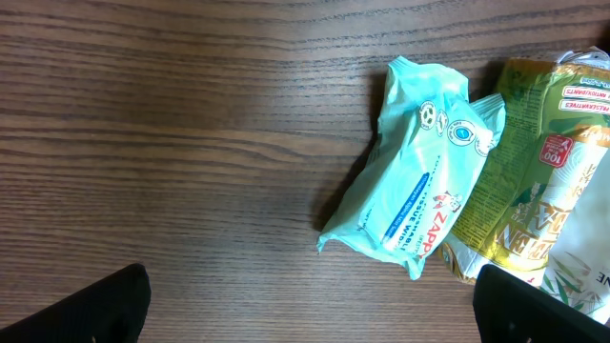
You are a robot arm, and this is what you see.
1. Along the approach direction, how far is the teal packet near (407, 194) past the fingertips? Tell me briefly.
3.0 inches in the pointing direction.
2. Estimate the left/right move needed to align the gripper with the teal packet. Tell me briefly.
Looks like 2.2 inches right.
